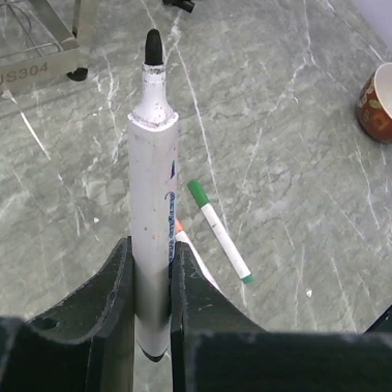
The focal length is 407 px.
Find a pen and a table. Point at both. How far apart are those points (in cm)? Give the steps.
Pen: at (153, 168), depth ~ 9.9 cm
Table: at (311, 242), depth ~ 47.2 cm
Difference across the image ~ 17.4 cm
Depth difference = 47.2 - 9.9 = 37.3 cm
Total distance = sqrt(difference across the image**2 + depth difference**2) = sqrt(17.4**2 + 37.3**2) = 41.2 cm
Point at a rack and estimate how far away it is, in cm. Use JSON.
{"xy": [2, 80], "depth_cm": 35.8}
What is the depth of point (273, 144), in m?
0.51
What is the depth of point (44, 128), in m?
0.41
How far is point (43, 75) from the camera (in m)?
0.38
